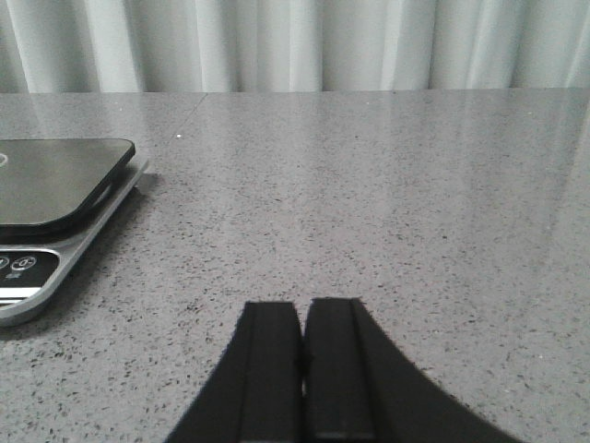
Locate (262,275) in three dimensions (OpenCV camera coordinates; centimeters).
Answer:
(-1.8, 3.9, 27.2)

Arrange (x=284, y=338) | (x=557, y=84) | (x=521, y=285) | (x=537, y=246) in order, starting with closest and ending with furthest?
(x=284, y=338), (x=521, y=285), (x=537, y=246), (x=557, y=84)

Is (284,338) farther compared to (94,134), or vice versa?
(94,134)

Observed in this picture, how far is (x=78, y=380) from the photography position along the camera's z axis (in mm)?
205

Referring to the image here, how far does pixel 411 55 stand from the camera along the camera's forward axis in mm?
665

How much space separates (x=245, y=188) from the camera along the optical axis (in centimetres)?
38.0

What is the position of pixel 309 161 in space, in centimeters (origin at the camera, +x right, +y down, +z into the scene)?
(1.6, -4.7, 43.3)

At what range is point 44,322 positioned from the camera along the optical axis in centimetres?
23.8

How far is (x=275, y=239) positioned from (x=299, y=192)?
0.076 metres

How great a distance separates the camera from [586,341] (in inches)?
8.75

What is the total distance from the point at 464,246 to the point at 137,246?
0.214 metres

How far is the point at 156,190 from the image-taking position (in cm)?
38.1

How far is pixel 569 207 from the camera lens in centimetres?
34.5

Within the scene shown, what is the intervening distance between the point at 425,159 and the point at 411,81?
0.292 m

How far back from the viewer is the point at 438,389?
0.234 ft

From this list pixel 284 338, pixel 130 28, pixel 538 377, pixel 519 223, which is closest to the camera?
pixel 284 338

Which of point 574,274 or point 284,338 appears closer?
point 284,338

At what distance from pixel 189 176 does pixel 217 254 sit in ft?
0.440

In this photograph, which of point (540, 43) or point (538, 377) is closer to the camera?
point (538, 377)

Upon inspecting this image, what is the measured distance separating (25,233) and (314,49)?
19.96 inches

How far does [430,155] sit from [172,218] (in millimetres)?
254

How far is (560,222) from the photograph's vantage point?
1.063 feet

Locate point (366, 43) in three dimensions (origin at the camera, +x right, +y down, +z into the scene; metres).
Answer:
(0.110, -0.247, 0.677)
